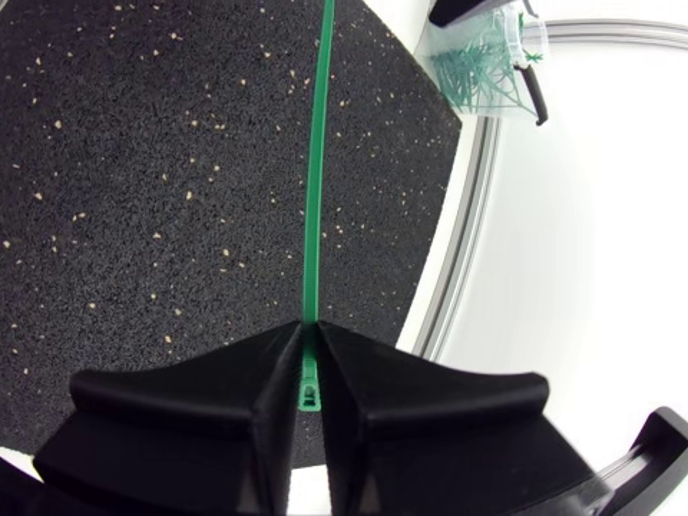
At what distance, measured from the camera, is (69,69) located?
0.14 meters

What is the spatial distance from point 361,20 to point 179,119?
10.23 inches

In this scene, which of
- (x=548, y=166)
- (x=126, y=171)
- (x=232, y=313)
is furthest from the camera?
(x=548, y=166)

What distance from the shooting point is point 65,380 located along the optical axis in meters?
0.18

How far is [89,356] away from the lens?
7.59 inches

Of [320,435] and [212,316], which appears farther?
[320,435]

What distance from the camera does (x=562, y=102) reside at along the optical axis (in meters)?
0.51

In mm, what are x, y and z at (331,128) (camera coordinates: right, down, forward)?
(-11, -135, 320)

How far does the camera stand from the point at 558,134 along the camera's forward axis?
0.51 m

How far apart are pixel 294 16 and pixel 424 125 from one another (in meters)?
0.24

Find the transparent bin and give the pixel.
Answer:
[485,65]

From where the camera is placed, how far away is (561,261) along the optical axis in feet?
1.51

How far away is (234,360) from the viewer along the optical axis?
61 mm

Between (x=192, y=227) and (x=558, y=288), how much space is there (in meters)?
0.53

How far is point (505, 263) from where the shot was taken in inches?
20.88

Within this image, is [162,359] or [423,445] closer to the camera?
[423,445]

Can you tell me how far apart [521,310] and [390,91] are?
0.40 metres

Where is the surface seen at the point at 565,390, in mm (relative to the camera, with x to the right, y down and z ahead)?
(348, 208, 390)
